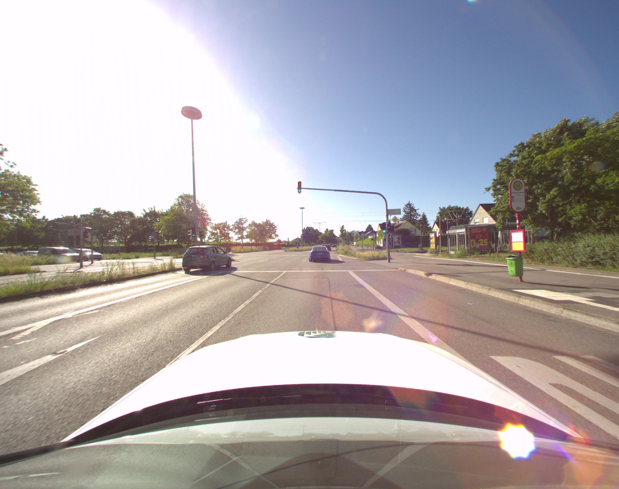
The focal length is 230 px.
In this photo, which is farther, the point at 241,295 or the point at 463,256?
the point at 463,256

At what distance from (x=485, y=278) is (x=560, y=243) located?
7.08 meters

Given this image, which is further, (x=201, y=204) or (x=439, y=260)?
(x=201, y=204)

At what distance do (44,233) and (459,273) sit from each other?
89590 mm

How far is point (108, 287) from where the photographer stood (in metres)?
8.47

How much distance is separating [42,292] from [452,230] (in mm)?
29008

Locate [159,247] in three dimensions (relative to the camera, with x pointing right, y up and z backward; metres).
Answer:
(-45.79, -1.27, -68.59)

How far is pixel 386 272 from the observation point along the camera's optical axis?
12186 millimetres

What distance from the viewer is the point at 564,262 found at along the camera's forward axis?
452 inches

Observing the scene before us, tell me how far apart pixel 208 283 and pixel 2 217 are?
29.1m

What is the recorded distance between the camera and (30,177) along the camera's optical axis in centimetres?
2392

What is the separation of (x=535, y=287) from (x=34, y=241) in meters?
92.2

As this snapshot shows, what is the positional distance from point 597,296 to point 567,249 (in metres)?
8.13

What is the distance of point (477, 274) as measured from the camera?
976 cm

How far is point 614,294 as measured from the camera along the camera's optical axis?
18.9 feet

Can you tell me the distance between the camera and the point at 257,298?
6.47m

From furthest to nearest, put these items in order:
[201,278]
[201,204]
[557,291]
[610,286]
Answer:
[201,204]
[201,278]
[610,286]
[557,291]

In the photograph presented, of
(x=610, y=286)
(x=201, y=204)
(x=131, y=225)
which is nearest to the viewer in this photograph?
(x=610, y=286)

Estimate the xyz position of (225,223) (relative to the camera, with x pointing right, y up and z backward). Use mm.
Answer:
(-27123, 5882, -71225)

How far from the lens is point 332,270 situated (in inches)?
524

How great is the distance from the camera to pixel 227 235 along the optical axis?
2770 inches

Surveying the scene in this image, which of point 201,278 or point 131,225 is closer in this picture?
point 201,278

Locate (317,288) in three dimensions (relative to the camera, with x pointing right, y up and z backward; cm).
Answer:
(11, -151, -784)
